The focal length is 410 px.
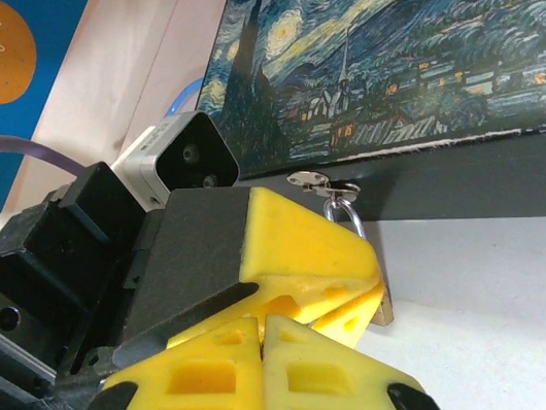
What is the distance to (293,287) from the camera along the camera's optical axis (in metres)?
0.099

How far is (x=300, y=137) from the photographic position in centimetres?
18.8

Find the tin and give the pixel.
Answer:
(423,60)

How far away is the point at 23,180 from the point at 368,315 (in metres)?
0.682

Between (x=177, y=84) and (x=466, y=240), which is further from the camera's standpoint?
(x=177, y=84)

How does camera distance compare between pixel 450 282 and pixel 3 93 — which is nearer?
pixel 450 282

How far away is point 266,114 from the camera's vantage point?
0.709ft

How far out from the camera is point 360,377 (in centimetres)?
6.8

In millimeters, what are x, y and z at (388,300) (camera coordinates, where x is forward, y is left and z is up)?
(218, -61, -50)

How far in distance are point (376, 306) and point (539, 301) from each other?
0.340ft

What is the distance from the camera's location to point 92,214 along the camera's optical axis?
0.405 feet

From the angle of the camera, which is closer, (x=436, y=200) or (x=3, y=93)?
(x=436, y=200)

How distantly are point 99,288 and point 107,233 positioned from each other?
0.057ft

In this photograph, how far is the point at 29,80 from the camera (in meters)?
0.627

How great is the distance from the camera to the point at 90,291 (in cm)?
12.0

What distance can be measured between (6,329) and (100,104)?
67.9 centimetres

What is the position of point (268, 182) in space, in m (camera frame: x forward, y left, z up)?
(0.206, 0.002, 0.011)

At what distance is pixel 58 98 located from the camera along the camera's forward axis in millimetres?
656
